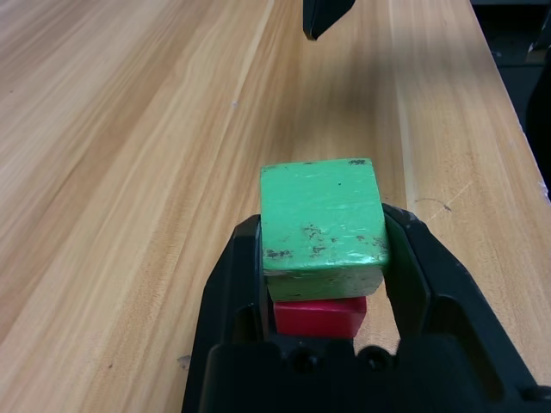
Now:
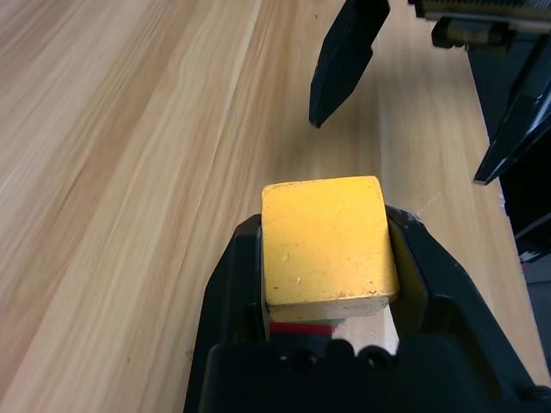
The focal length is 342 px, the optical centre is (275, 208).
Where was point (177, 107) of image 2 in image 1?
[183, 101]
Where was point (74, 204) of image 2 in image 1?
[67, 196]
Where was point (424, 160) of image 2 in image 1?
[450, 149]
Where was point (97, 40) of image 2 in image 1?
[106, 43]
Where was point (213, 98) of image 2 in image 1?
[221, 93]
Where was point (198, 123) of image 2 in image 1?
[203, 116]
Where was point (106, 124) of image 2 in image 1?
[108, 118]
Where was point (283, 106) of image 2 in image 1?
[294, 98]
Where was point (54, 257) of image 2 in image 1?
[39, 251]
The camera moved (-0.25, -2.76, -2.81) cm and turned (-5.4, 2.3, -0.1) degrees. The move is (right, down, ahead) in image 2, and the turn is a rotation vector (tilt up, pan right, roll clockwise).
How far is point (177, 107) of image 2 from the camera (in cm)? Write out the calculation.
Match in image 1: (183, 101)
Lens distortion: small
With the camera's turn undone = (183, 101) rotated by (5.4, -2.3, 0.1) degrees = (165, 63)
Parallax in y = 63 - 107 = -44 px
Pixels from centre = 63 - 208 = -145 px
Depth = (focal length × move down - pixels from centre × move ahead) / parallax = (342 × (-2.76) - (-145) × (-2.81)) / (-44) = (-943.92 - 407.45) / (-44) = -1351.37 / (-44) = 30.7 cm
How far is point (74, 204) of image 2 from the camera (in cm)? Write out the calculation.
Match in image 1: (67, 196)
Lens distortion: small
With the camera's turn undone = (67, 196) rotated by (5.4, -2.3, 0.1) degrees = (46, 162)
Parallax in y = 162 - 204 = -42 px
Pixels from centre = 162 - 208 = -46 px
Depth = (focal length × move down - pixels from centre × move ahead) / parallax = (342 × (-2.76) - (-46) × (-2.81)) / (-42) = (-943.92 - 129.26) / (-42) = -1073.18 / (-42) = 25.6 cm
